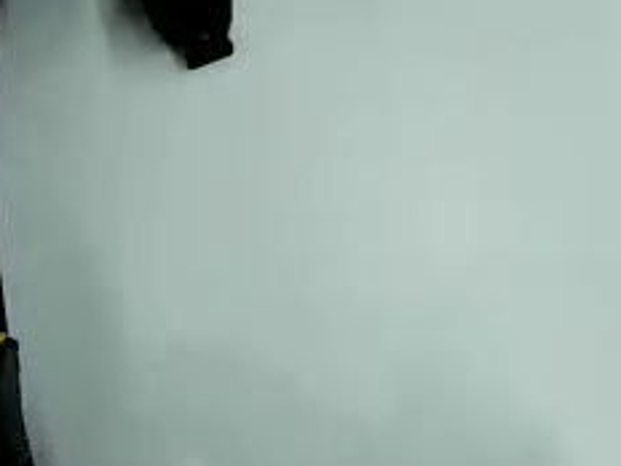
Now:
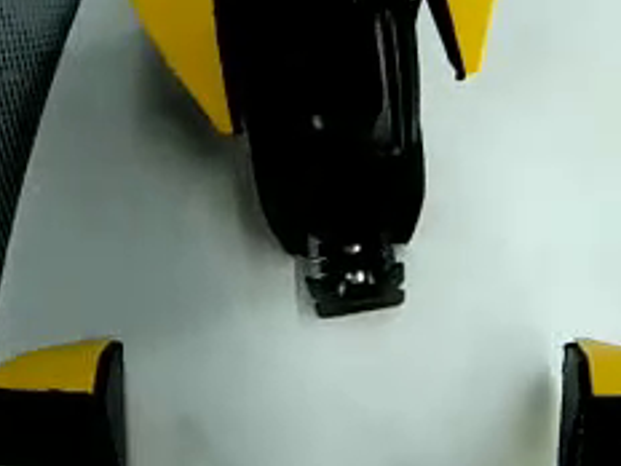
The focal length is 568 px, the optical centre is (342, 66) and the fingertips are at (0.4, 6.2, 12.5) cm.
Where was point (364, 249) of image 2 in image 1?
[210, 36]
